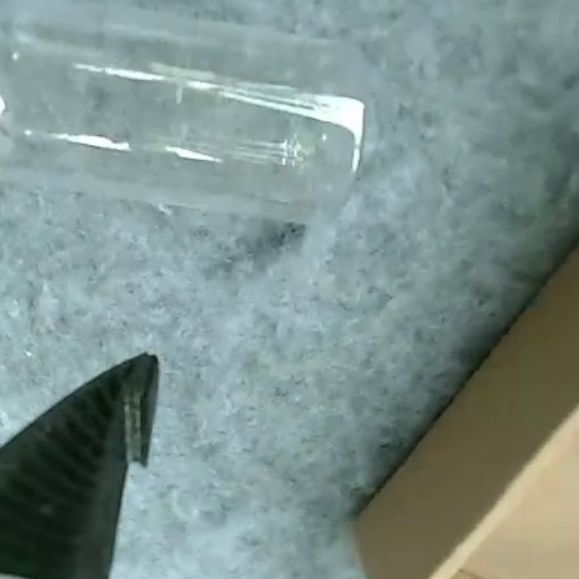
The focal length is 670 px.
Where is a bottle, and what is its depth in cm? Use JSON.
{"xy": [141, 117], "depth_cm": 17.4}
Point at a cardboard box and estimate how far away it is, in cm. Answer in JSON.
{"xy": [554, 415], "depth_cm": 16.8}
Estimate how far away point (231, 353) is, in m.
0.199
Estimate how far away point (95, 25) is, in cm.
16.6
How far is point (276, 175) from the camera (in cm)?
18.1
